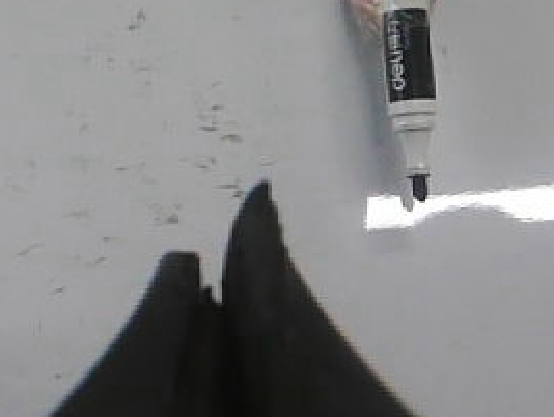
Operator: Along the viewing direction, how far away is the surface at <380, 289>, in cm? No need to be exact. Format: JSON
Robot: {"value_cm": 33}
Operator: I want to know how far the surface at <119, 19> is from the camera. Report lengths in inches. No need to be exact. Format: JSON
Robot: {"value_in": 13}
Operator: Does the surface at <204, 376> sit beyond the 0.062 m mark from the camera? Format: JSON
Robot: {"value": true}
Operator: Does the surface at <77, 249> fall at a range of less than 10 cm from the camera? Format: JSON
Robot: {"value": false}
